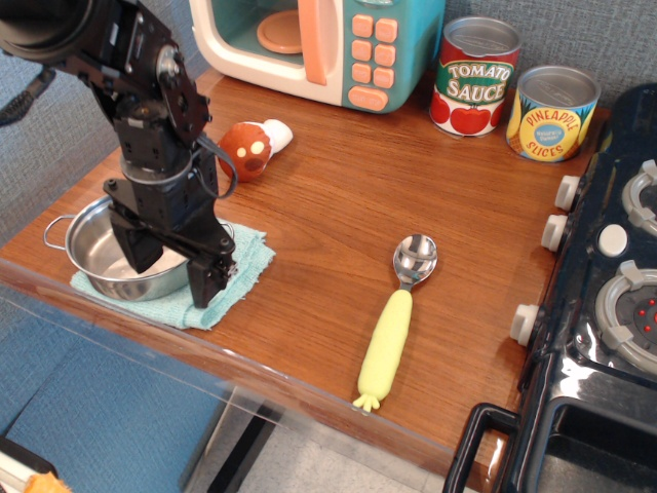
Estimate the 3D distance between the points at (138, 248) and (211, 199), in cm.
6.8
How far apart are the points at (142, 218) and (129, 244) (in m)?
0.038
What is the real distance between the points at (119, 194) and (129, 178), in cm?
5.8
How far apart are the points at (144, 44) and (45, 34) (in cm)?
6.3
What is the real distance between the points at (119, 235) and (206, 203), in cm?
6.6
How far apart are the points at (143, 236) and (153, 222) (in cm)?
5.0
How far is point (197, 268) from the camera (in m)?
0.382
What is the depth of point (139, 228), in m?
0.412
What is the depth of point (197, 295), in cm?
40.6
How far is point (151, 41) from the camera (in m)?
0.284
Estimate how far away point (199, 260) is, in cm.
38.4
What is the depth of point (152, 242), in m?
0.436
